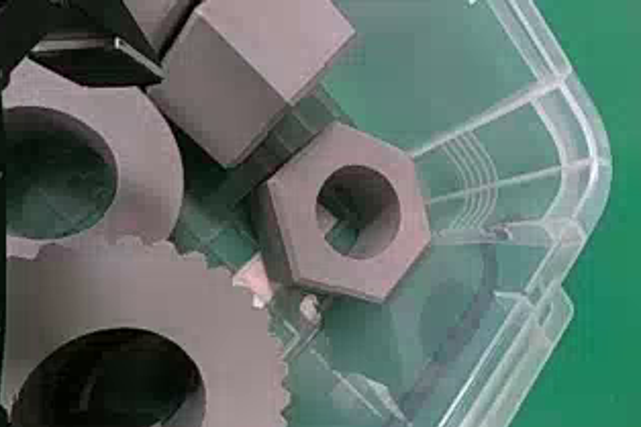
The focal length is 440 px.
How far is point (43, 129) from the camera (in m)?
0.195
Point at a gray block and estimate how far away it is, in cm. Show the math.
Location: (348, 164)
Edges: (259, 191), (427, 227)
Apparent size = √((427 − 259)² + (227 − 191)²) = 172 px
Real size ≈ 9.3 cm
Distance = focal length × real size ÷ apparent size = 440 × 9.3 ÷ 172 = 23.8 cm
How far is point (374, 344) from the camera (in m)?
0.216
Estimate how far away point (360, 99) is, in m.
0.271
